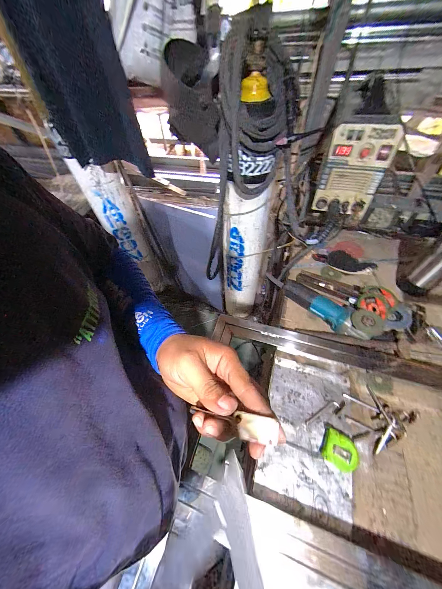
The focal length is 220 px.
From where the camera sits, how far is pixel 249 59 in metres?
0.622

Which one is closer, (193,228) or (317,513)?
(317,513)

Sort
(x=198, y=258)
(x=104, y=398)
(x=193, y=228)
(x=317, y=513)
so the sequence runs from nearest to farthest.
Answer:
(x=104, y=398)
(x=317, y=513)
(x=193, y=228)
(x=198, y=258)

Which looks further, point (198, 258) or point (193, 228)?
point (198, 258)

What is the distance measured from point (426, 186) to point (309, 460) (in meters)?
1.646

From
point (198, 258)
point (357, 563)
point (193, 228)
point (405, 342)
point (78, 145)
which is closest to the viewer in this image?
point (357, 563)

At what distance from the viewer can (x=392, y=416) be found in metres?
0.507

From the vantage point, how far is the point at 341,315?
0.607 m

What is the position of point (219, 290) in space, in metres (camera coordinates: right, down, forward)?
(-0.015, -0.035, 1.507)

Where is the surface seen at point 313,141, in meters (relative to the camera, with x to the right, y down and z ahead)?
(0.345, -0.577, 0.807)

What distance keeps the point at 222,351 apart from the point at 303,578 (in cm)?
43.2

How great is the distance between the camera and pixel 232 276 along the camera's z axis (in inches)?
49.14

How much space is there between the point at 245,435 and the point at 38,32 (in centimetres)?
115.3

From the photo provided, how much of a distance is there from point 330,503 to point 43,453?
542mm

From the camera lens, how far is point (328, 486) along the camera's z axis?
45.8 cm

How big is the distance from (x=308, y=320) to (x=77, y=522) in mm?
646

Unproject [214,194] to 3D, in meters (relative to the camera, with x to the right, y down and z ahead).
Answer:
(-0.047, -0.672, 1.423)

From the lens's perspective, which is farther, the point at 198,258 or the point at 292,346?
the point at 198,258

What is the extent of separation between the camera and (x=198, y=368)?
22.2 cm

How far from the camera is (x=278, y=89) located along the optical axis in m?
0.616

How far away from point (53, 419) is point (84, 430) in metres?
0.029

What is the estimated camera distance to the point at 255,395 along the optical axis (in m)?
0.208

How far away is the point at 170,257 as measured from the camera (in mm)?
1526
